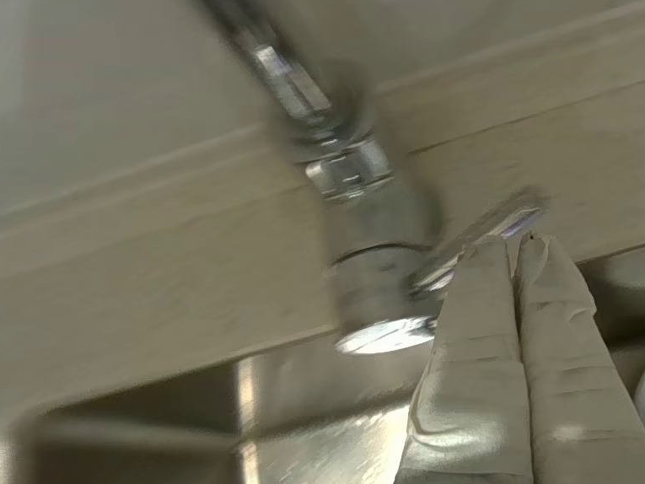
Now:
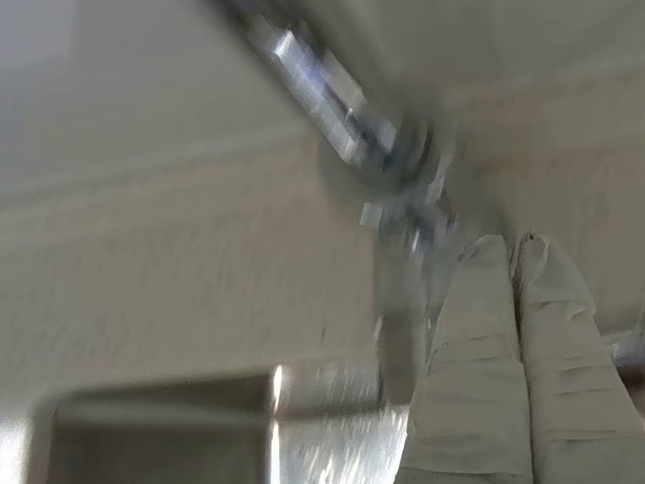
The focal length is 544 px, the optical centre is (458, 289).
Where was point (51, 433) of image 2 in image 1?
[33, 451]
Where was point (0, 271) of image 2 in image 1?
out of view
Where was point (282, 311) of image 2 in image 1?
[244, 301]
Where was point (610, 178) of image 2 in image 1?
[518, 148]
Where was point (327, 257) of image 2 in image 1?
[280, 248]
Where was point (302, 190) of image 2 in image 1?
[251, 192]
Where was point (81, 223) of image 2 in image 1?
[44, 247]
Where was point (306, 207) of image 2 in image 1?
[256, 207]
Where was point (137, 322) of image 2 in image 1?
[106, 332]
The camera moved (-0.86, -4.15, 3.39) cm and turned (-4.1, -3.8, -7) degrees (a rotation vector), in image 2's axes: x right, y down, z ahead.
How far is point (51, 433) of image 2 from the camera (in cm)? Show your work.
Same point in image 1: (33, 451)
Lens distortion: too large to triangulate
Estimated depth: about 31.7 cm
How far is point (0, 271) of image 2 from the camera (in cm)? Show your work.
Same point in image 1: out of view, so can't triangulate
Estimated depth: about 33.3 cm
